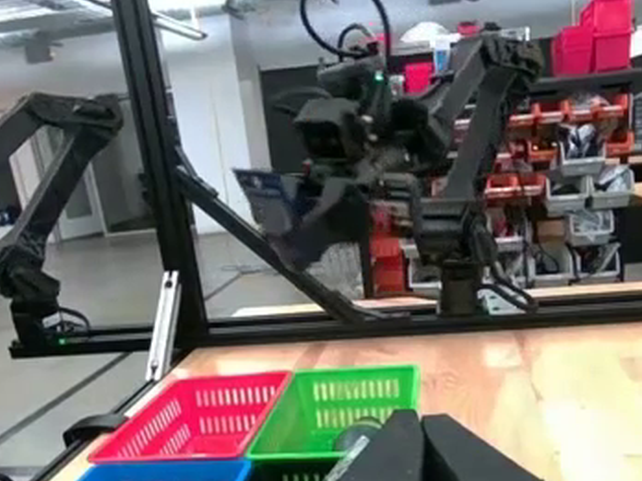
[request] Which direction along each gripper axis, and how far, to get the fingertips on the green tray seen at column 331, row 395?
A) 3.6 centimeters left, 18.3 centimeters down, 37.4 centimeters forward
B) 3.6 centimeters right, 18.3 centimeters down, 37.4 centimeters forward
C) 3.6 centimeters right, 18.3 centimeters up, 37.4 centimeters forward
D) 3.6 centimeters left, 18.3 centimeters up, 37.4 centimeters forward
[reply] A
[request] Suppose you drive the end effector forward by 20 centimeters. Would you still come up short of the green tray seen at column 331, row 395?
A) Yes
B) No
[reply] A
